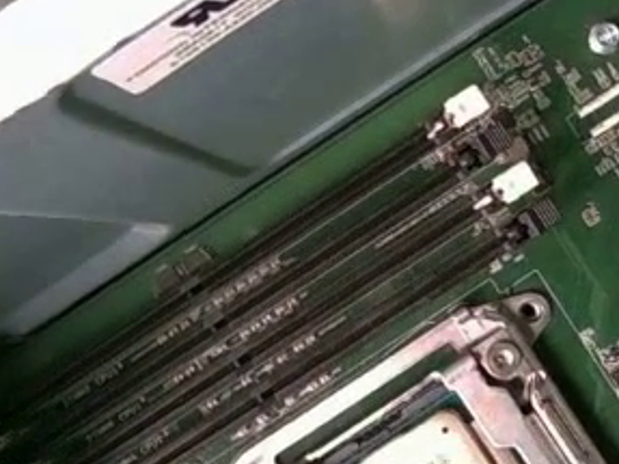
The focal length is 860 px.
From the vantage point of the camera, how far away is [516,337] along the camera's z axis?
0.657 feet

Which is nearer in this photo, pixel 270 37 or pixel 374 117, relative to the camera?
pixel 270 37

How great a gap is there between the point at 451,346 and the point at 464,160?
46 mm

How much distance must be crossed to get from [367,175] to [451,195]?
0.068ft

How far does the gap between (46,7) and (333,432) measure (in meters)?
0.16

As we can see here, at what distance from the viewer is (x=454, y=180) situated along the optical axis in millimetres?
202

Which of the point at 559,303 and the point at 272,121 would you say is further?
the point at 559,303

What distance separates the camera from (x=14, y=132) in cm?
10.3

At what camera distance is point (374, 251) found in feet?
0.68

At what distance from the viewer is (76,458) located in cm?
21.8

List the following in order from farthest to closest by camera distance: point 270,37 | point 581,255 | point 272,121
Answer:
point 581,255
point 272,121
point 270,37

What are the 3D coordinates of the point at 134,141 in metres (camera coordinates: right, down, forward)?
(-0.025, -0.013, 0.131)

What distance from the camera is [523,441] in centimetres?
19.8

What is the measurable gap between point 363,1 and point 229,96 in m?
0.03

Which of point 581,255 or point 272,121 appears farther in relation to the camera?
point 581,255

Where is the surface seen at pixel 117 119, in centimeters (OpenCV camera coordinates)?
(-2.5, -1.5, 11.8)

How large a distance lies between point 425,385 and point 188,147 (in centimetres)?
8.8

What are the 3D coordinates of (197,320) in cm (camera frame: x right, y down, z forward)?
(-2.7, 2.2, 21.4)

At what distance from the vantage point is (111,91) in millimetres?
107

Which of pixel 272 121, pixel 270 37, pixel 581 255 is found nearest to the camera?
pixel 270 37

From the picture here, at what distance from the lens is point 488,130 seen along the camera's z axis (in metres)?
0.19

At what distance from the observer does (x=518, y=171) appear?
0.615ft
